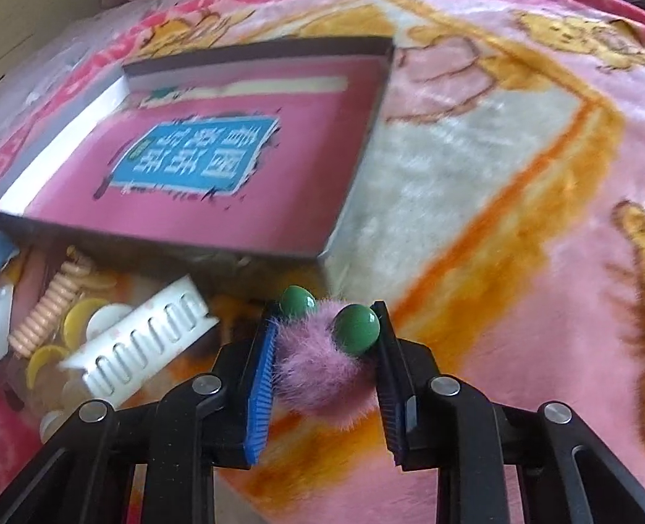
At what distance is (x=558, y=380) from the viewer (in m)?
0.124

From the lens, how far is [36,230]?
7.84 inches

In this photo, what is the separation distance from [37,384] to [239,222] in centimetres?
15.0

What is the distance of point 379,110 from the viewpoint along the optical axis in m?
0.194

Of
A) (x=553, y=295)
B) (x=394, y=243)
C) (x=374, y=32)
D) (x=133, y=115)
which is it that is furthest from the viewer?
(x=374, y=32)

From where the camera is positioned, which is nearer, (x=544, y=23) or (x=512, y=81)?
(x=512, y=81)

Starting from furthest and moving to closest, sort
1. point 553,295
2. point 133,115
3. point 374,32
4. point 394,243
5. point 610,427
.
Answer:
point 374,32
point 133,115
point 394,243
point 553,295
point 610,427

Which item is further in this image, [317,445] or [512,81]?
[512,81]

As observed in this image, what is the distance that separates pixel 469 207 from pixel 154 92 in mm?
346

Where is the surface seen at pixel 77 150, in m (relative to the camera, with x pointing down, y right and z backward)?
(-0.104, -0.245, -0.308)

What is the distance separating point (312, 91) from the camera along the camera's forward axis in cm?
29.0

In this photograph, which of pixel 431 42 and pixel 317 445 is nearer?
pixel 317 445

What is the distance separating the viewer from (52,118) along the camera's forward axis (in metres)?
0.390

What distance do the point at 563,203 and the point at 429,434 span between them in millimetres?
164

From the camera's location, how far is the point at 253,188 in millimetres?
225

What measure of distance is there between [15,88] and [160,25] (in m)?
0.511

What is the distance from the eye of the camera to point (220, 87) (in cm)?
32.4

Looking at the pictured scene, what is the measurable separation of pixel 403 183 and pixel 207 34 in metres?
0.437

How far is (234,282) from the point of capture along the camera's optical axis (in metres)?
0.168

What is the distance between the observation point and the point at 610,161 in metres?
0.189

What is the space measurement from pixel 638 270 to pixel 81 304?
11.40 inches

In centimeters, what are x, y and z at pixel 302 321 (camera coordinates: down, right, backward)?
(1.7, -0.6, -10.9)

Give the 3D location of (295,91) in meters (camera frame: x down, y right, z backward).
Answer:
(-0.142, -0.023, -0.294)
